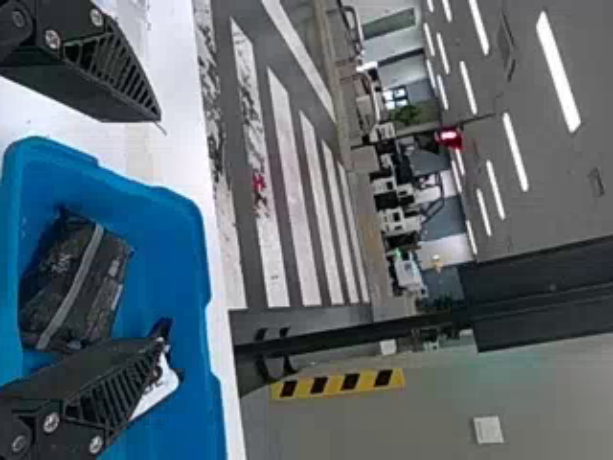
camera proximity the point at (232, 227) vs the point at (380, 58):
The point at (232, 227)
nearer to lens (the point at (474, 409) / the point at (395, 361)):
The point at (474, 409)
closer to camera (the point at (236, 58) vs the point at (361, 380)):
The point at (361, 380)
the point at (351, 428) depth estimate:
232 cm
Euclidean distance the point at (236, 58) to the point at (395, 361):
245 cm
